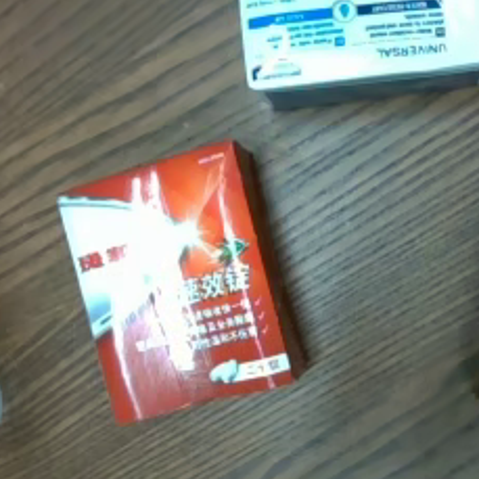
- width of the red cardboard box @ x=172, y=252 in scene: 2.7 inches
